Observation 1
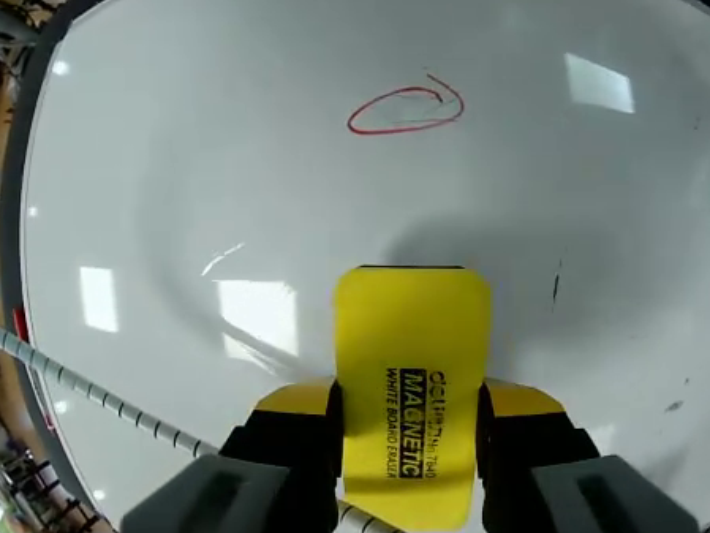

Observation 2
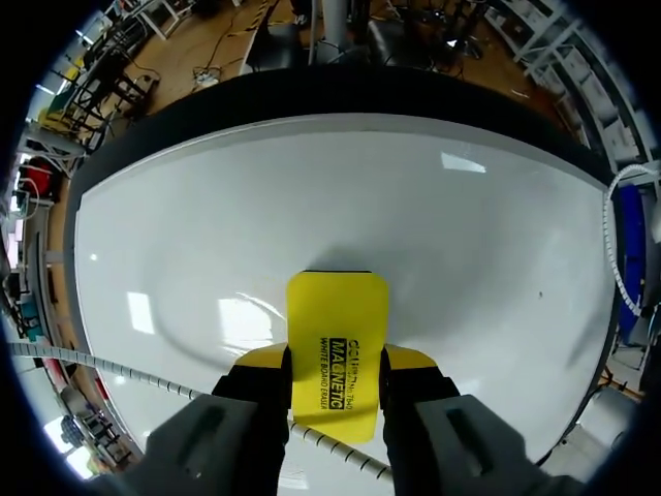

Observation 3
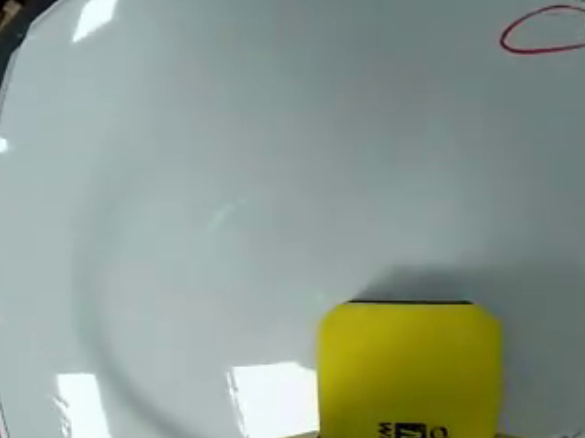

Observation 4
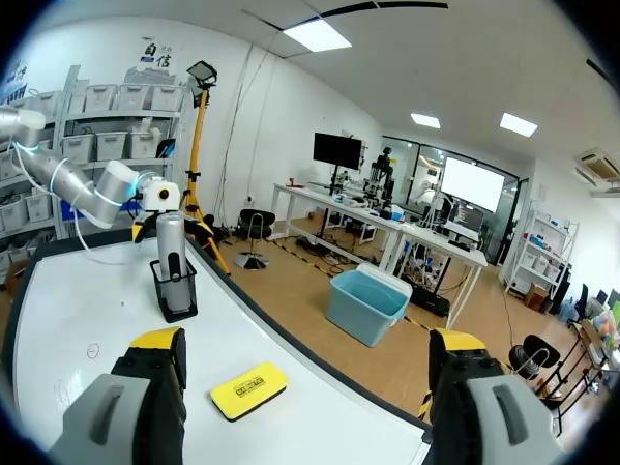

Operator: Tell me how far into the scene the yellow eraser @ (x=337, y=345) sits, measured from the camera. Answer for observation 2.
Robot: 92 mm
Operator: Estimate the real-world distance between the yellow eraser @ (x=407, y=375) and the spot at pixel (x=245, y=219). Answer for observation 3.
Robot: 84 mm
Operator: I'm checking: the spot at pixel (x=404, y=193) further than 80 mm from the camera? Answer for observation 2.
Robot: yes
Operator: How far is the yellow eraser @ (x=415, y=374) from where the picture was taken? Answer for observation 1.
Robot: 93 mm
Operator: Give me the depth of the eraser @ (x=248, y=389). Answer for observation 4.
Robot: 228 mm
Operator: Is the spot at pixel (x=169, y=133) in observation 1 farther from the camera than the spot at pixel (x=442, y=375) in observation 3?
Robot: yes
